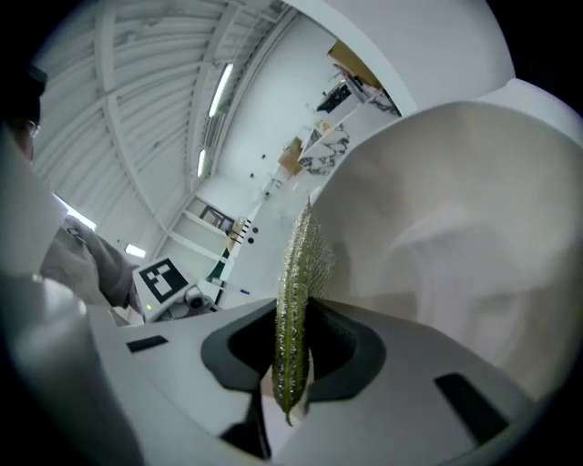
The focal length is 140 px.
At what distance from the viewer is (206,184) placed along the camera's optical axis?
481.3cm

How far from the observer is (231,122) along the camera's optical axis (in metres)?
3.42

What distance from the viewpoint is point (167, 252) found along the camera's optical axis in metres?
3.81

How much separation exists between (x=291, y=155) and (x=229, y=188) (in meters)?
3.19

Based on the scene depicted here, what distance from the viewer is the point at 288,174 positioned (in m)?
4.21

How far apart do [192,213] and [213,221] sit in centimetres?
87.4

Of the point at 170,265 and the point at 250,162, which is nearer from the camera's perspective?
the point at 170,265

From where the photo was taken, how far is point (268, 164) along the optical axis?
467.8 cm

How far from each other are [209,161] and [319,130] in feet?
17.77

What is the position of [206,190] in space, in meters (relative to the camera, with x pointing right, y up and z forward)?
(-3.488, 1.565, 4.770)

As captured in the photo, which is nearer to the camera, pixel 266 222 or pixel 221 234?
pixel 266 222

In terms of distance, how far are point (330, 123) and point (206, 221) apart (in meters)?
5.34

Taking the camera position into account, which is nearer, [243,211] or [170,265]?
[170,265]

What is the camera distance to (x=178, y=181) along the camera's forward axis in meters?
3.43

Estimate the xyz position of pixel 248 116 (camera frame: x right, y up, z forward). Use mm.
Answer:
(-1371, 3321, 3248)

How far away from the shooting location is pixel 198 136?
9.066 ft

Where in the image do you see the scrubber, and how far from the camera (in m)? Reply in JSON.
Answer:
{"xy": [300, 265], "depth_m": 0.087}

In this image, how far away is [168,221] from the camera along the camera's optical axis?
3.74 meters
